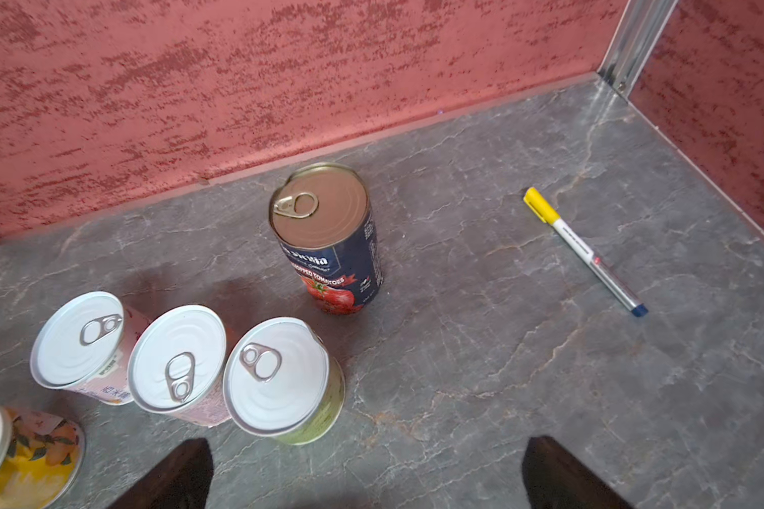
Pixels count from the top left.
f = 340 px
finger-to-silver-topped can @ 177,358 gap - 20.8 centimeters
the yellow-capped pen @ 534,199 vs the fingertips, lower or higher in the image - Higher
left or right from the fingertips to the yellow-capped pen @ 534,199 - Right
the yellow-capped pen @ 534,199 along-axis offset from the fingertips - 26.7 centimeters
